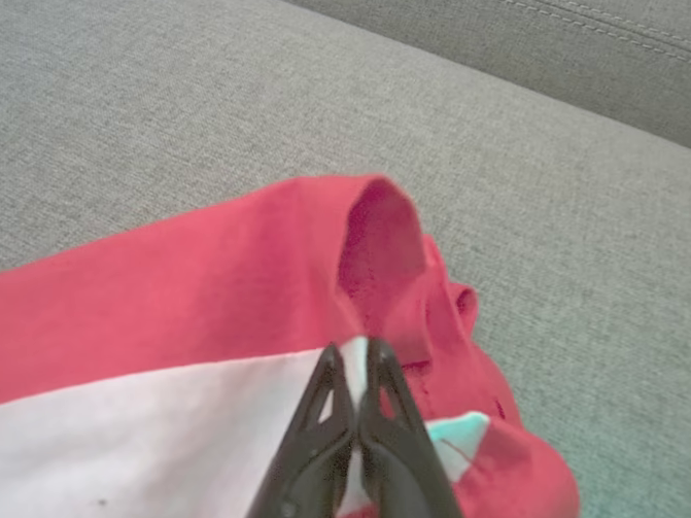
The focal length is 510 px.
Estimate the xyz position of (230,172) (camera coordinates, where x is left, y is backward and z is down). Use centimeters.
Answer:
(3.6, -16.4, -2.7)

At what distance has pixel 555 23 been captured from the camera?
0.304m

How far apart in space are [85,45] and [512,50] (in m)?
0.232

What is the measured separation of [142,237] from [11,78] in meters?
0.096

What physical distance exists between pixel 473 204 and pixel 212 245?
8.2 cm

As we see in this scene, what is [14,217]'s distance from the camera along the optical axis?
0.499 ft

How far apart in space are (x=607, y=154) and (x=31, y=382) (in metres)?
0.194

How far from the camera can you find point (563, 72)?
30.9 centimetres

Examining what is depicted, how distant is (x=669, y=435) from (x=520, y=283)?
54 mm

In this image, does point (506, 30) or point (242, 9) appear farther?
point (506, 30)

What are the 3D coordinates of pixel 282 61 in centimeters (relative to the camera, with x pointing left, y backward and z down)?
(2.4, -20.4, -7.5)

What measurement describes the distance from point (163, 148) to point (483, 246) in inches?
4.17

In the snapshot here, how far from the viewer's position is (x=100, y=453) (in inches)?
4.14

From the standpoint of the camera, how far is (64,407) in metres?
0.109

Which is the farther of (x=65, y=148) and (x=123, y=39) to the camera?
(x=123, y=39)

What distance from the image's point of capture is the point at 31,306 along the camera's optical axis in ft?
0.417

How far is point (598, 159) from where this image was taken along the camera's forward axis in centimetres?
18.6

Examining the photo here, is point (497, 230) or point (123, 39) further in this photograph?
point (123, 39)

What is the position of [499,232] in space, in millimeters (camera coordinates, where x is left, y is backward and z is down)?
(-47, -157, -8)

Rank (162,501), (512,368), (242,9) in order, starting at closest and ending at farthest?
(162,501)
(512,368)
(242,9)

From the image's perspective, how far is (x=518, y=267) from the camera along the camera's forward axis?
0.150 m

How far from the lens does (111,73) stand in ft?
0.620

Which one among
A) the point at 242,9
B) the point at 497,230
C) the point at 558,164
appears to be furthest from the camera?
the point at 242,9
